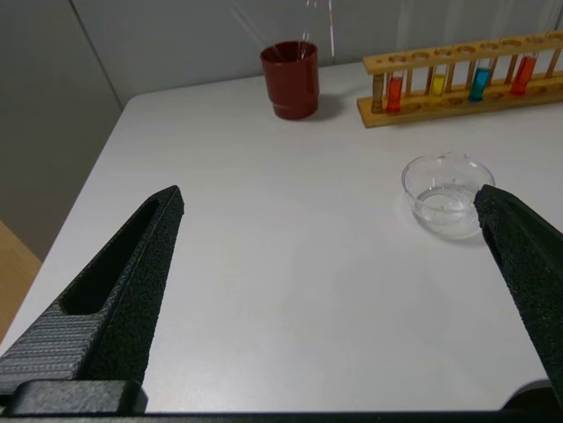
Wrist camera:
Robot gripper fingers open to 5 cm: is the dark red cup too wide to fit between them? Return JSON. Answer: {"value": true}
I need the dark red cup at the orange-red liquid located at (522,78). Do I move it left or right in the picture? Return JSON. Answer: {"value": "right"}
